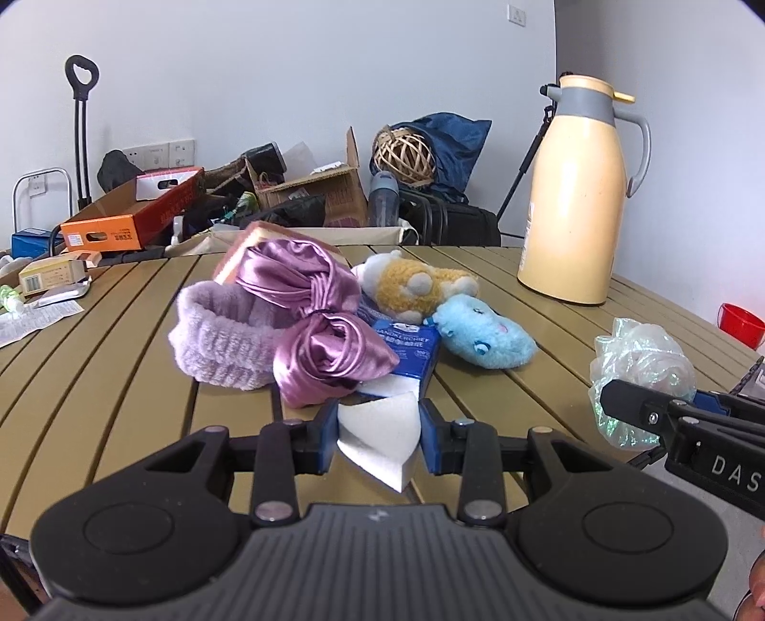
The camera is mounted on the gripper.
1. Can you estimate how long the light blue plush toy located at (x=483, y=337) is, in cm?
approximately 8.4 cm
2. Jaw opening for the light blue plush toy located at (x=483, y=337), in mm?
approximately 44 mm
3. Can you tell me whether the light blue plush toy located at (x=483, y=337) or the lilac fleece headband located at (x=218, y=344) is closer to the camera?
the lilac fleece headband
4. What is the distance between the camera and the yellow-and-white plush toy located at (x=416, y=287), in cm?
approximately 31.3 cm
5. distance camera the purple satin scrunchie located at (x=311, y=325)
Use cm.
approximately 21.0 cm
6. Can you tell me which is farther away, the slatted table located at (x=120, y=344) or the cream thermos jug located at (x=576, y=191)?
the cream thermos jug
